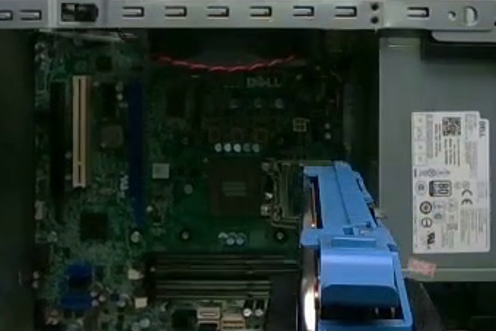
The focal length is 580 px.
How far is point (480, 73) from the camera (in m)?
0.31
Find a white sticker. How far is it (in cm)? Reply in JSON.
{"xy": [451, 193], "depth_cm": 31.4}
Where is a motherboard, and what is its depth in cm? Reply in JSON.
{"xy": [169, 153], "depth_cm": 45.3}
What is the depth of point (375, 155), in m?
0.33
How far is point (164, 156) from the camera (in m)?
0.45
